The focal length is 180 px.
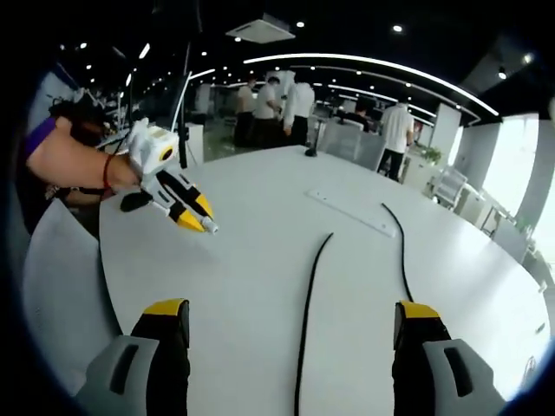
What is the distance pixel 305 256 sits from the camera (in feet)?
1.154

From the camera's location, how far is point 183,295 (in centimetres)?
23.8

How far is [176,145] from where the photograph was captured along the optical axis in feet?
0.760

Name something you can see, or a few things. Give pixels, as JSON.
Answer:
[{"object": "cable", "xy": [310, 285]}]

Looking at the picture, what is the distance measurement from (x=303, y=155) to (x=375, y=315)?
0.893 metres

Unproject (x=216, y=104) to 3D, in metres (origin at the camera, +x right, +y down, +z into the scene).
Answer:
(-2.099, -3.389, 4.602)

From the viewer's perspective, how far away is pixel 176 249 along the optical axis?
313mm

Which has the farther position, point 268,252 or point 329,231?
point 329,231

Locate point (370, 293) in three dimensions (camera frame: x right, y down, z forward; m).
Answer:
(0.156, 0.143, 0.289)

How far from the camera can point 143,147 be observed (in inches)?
7.29

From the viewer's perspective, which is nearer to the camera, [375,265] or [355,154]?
[375,265]

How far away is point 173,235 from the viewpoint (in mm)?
342

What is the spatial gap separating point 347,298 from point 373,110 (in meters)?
3.425

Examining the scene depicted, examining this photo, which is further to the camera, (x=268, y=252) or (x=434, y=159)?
(x=434, y=159)

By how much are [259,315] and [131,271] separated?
25.0 centimetres

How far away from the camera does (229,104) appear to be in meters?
4.659

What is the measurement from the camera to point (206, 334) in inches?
7.72

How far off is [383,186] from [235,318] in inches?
32.27
